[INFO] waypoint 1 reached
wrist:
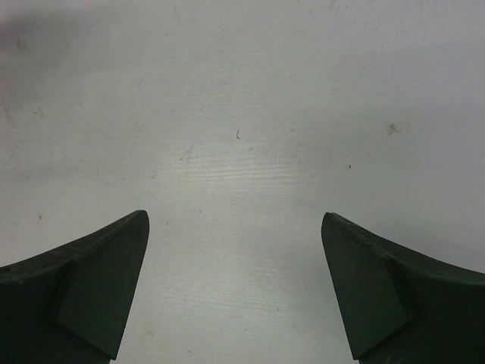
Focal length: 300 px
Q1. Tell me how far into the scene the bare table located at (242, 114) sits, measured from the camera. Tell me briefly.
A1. 30.2 cm, roughly.

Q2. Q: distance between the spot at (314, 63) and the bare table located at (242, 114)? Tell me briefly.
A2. ~8.5 cm

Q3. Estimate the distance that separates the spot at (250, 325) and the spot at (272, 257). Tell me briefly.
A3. That's roughly 6.8 cm.

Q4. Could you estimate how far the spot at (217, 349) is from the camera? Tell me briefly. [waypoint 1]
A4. Roughly 29.0 cm.

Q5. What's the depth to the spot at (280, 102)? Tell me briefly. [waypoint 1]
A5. Somewhere near 29.4 cm.

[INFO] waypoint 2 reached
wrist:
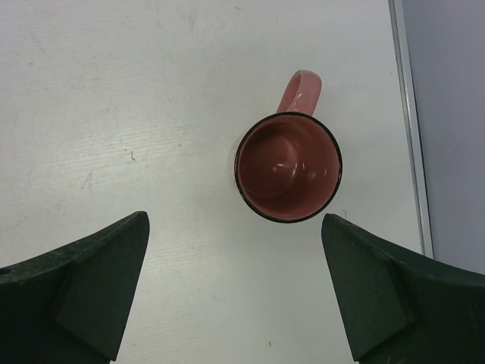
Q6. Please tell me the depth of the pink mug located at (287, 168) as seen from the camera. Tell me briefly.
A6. 34.8 cm, roughly.

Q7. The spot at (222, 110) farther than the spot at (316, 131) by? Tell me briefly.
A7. My estimate is 9.8 cm.

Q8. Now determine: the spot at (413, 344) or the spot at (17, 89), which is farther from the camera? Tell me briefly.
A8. The spot at (17, 89) sits farther back.

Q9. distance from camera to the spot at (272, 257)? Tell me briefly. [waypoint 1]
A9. Approximately 28.4 cm.

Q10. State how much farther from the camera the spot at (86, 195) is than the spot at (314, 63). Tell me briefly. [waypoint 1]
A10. About 4.8 cm further away.

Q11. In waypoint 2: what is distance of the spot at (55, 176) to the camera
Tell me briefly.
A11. Close to 32.9 cm.

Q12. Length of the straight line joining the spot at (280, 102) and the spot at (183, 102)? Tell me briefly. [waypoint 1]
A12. Around 10.3 cm.

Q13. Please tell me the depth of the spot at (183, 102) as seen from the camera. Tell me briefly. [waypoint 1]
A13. Roughly 31.8 cm from the viewpoint.

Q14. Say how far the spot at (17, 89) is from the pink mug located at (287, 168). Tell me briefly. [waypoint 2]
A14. 30.9 cm

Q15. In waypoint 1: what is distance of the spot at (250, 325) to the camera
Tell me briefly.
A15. Maybe 28.4 cm.

